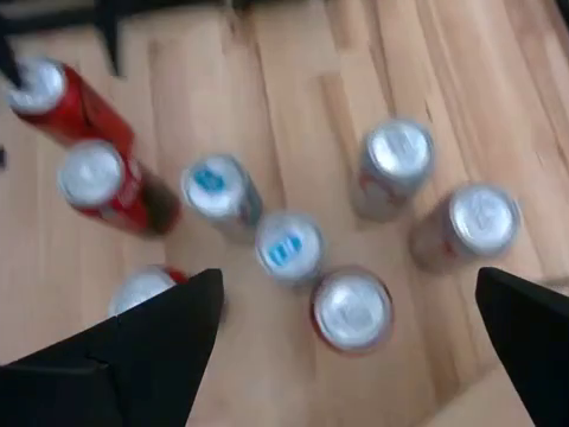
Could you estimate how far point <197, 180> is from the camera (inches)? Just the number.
11.9
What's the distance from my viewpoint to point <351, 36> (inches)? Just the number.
18.9
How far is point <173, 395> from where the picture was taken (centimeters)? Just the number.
8.0
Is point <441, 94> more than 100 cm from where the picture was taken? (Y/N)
N
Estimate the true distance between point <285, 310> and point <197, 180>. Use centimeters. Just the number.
17.3
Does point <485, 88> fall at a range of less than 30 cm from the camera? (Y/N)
N
